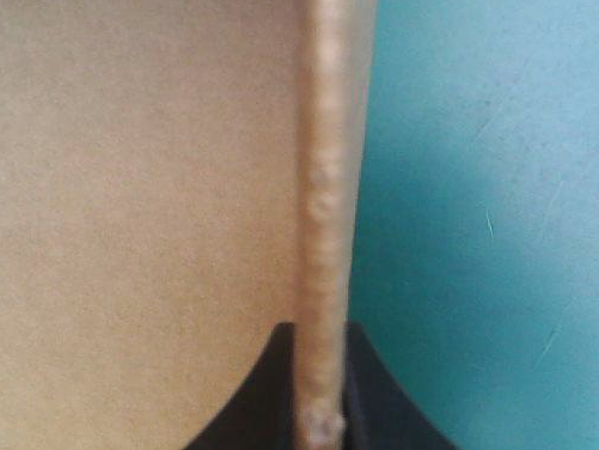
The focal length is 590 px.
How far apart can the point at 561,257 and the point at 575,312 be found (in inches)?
0.97

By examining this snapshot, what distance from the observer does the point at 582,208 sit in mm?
259

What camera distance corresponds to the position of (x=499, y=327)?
27.1 centimetres

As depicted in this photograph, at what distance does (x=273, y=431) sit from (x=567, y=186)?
223 mm

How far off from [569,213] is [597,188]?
0.61 inches

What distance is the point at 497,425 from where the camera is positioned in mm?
270

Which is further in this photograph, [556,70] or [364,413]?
[556,70]

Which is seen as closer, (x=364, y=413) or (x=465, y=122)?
(x=364, y=413)

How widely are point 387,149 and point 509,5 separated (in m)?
0.085

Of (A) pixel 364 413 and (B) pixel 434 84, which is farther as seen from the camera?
(B) pixel 434 84

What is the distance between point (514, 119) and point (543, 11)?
50mm

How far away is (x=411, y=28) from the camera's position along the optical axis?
0.935 feet

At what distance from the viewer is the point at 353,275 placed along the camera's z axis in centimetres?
29.4

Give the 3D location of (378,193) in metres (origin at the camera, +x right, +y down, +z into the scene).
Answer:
(0.039, -0.016, 0.290)

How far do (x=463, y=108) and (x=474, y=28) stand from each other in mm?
38

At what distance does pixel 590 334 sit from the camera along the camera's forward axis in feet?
0.845

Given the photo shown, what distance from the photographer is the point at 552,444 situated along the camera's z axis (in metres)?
0.261

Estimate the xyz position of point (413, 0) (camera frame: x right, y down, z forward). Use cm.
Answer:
(5.5, -10.9, 28.5)

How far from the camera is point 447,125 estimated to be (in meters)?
0.279

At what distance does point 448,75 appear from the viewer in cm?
27.9

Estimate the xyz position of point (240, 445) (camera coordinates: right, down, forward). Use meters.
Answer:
(-0.007, 0.028, 0.076)
